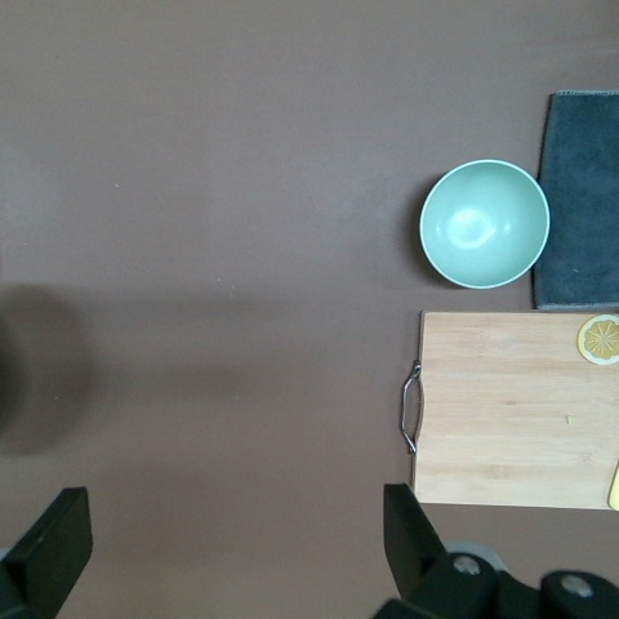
Input: Starting from the centre of the picture, which direction leads away from the blue bowl seen at 484,218, right or left? Format: JSON
Output: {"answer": "left"}
Input: If the camera rolled a half turn around its lens axis, which side of the image would the cutting board seen at 524,424 be on, left or right? Format: JSON
Output: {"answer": "left"}
Input: If the cutting board seen at 524,424 were pushed sideways toward the image's middle, would it go right or left? Format: JSON
Output: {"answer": "left"}
